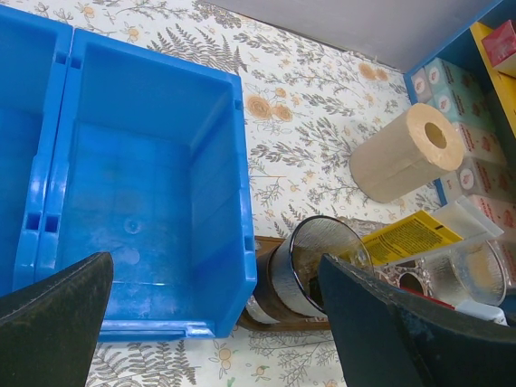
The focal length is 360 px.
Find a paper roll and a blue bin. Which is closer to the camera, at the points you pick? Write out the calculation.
Paper roll: at (418, 148), depth ≈ 43.9 cm
Blue bin: at (148, 183), depth ≈ 38.4 cm
Comparison: 38.4 < 43.9
Closer: blue bin
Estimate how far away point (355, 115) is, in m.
0.590
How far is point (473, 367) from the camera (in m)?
0.061
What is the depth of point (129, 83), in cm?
32.7
